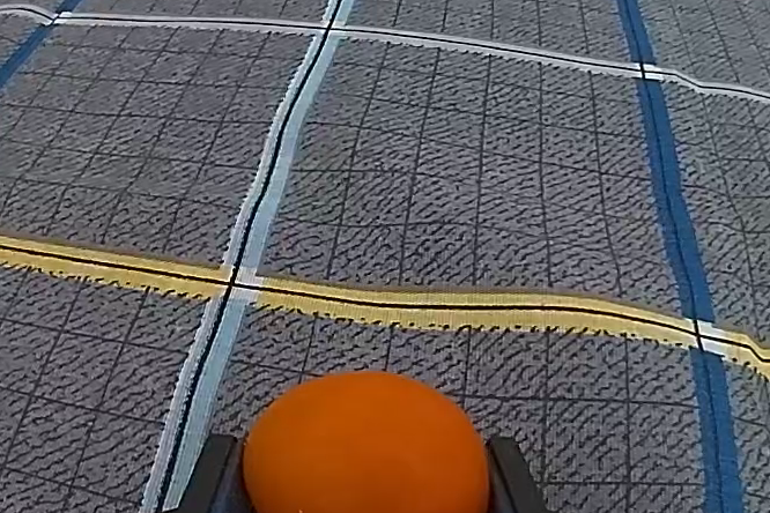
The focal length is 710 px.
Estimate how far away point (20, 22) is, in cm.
23.3
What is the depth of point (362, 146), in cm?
18.4
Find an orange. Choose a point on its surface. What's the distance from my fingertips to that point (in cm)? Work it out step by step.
Where the fingertips would meet: at (362, 473), depth ≈ 12.9 cm
Orange: at (365, 475), depth ≈ 9.6 cm
Ahead = object depth - fingertip depth = 9.6 - 12.9 = -3.3 cm
Right of the fingertips ≈ 0.0 cm
Down from the fingertips ≈ -0.9 cm
Distance = √(ahead² + right² + down²) = √((-3.3)² + 0.0² + (-0.9)²) = 3.4 cm
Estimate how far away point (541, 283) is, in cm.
15.5
